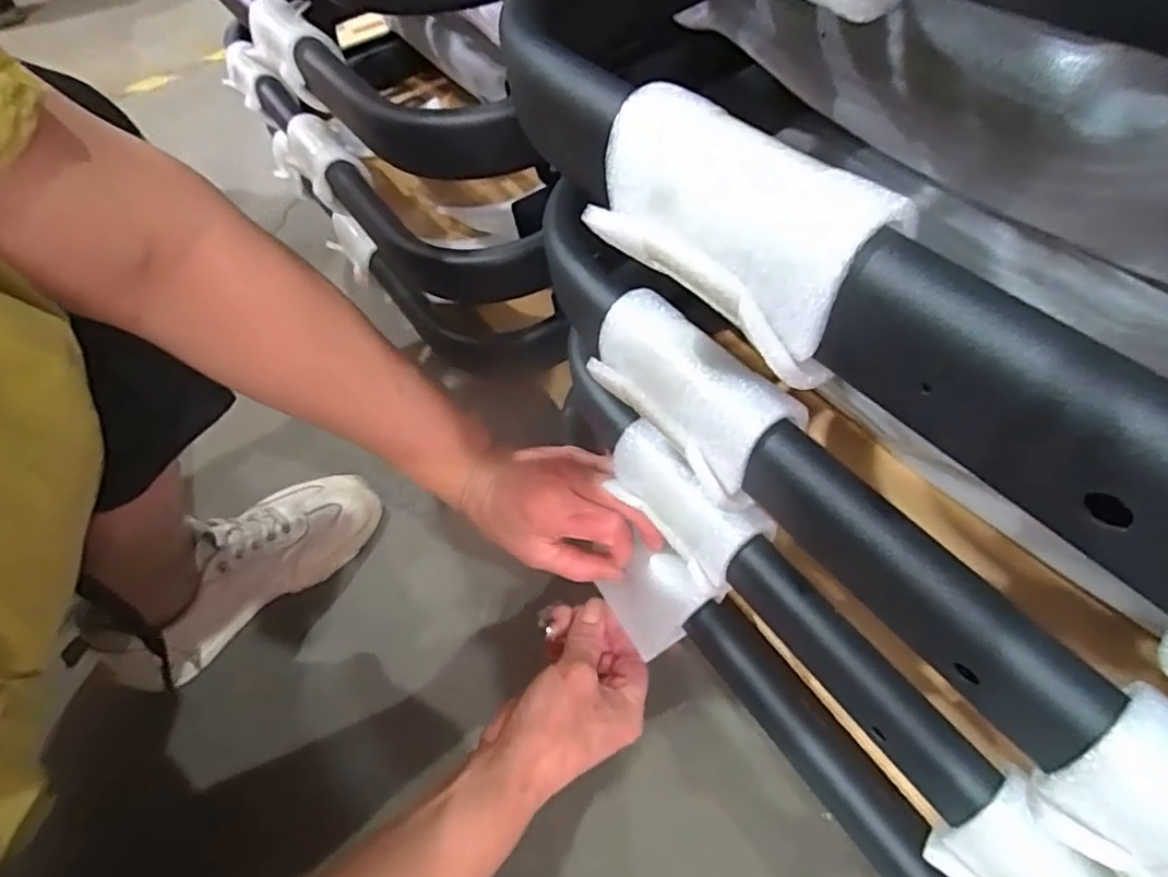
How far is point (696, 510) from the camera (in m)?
0.279
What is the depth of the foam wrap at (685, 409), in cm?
23.1
